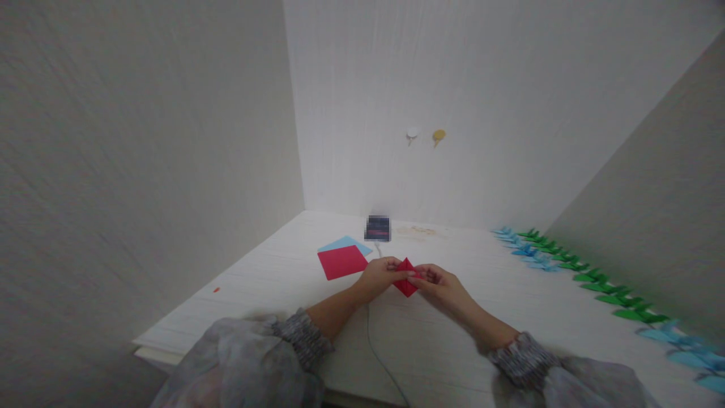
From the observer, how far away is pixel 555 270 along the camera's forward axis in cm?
44.5

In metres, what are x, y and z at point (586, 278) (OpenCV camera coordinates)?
(0.544, 0.247, 0.430)

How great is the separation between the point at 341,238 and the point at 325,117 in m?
0.457

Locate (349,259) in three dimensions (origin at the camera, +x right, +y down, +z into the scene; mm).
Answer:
(-33, 183, 428)

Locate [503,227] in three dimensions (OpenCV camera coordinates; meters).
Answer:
(0.488, 0.115, 0.615)

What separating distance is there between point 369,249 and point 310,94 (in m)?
0.569

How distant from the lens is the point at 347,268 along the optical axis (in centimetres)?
40.0

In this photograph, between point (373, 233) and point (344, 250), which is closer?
point (344, 250)

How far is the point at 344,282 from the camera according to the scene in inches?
14.30

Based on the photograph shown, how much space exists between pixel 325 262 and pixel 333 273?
0.142 ft

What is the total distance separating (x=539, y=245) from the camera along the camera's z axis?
560 millimetres

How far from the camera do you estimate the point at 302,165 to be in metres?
0.592

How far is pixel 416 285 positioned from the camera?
1.020 ft

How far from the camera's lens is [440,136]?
0.480 metres

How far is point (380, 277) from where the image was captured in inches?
11.54

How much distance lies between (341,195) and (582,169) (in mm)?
714

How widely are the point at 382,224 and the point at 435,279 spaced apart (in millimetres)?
305

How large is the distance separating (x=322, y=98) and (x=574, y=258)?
34.44 inches

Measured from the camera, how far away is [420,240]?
20.85 inches
